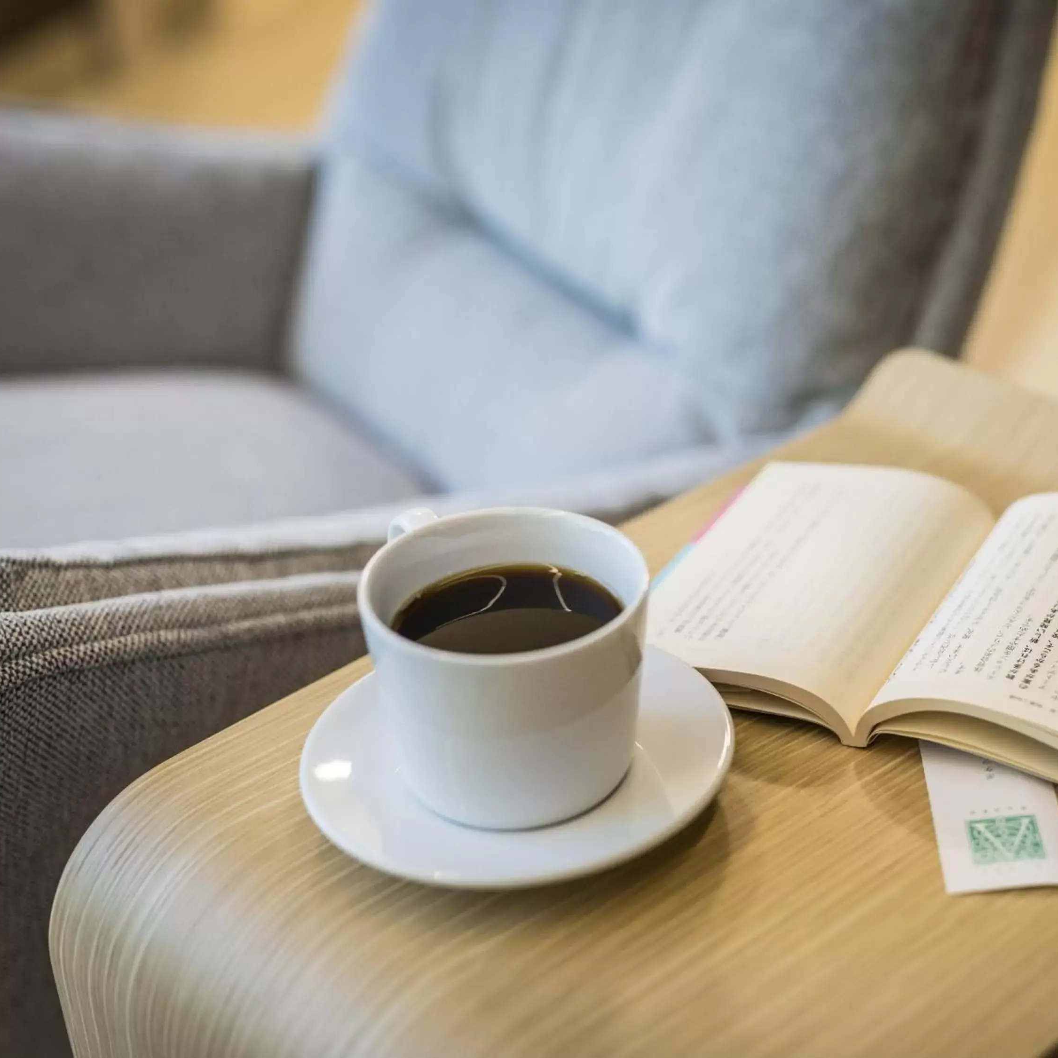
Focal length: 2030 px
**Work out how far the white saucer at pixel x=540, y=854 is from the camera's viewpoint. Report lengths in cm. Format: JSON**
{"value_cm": 63.1}

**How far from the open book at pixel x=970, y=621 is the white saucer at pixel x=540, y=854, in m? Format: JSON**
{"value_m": 0.183}

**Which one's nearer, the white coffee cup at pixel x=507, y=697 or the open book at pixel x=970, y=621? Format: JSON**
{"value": "white coffee cup"}

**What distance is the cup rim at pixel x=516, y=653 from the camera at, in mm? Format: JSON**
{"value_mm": 636}

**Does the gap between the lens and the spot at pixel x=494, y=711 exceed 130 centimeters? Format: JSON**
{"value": false}

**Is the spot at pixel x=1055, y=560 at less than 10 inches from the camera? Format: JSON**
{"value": false}

